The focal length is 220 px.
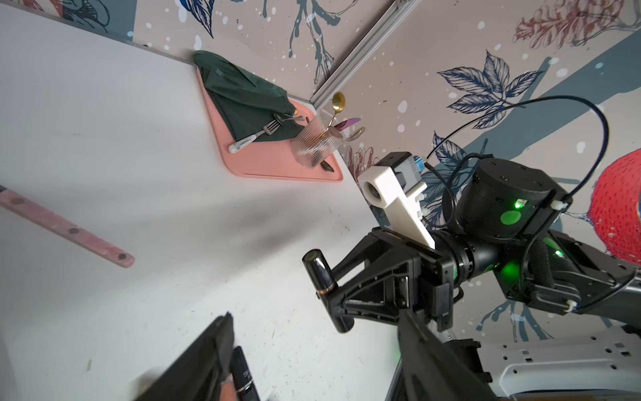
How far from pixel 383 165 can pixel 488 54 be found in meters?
0.623

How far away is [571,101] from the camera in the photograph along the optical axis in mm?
510

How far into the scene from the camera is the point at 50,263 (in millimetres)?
203

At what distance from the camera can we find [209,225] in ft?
1.071

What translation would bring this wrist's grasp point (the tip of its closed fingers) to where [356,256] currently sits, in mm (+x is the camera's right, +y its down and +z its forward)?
(41, 7, 133)

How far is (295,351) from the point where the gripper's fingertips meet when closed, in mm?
281

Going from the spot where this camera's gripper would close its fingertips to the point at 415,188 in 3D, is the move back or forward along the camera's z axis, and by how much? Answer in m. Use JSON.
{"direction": "forward", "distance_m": 0.109}

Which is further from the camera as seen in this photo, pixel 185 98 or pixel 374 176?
pixel 185 98

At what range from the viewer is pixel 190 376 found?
0.209 ft

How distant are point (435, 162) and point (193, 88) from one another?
2.151ft

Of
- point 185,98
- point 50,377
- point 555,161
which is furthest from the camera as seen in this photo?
point 555,161

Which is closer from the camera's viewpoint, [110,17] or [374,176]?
[374,176]

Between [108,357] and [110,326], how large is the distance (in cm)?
2.3

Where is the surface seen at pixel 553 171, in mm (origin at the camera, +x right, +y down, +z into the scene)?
(572, -54, 542)

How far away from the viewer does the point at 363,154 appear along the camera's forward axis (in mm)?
812

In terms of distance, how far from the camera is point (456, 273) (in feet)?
0.705

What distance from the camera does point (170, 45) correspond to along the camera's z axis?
464 millimetres

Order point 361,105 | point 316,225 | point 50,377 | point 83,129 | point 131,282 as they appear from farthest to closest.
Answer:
point 361,105
point 316,225
point 83,129
point 131,282
point 50,377

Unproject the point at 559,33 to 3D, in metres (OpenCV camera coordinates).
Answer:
(0.548, -0.342, 0.505)

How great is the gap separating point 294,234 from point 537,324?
0.690m

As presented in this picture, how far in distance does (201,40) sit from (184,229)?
1.366 ft

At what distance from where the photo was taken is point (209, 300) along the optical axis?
0.279 m

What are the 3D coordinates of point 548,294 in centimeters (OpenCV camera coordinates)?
(21.9, 8.8, 21.2)

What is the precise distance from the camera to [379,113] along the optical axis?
75.9cm

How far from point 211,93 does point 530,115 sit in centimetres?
74.1

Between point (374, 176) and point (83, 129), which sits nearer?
point (374, 176)

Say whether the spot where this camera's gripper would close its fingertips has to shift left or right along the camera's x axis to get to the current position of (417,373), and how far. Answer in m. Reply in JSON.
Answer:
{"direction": "right", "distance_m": 0.036}
